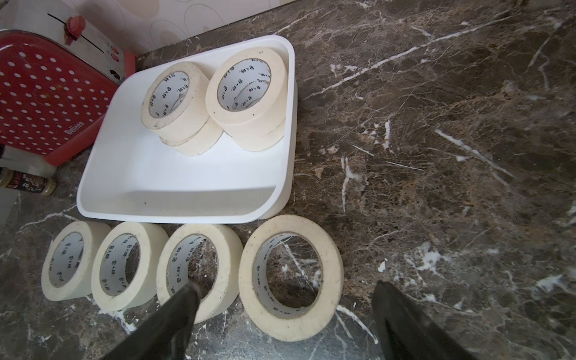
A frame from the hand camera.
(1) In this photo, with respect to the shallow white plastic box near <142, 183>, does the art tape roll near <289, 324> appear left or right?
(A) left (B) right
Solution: (B) right
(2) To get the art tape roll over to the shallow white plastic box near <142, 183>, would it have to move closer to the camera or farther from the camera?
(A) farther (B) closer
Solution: (A) farther
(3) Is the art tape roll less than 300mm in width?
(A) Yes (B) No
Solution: (A) Yes
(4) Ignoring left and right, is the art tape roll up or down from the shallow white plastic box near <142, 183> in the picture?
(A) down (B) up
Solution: (A) down
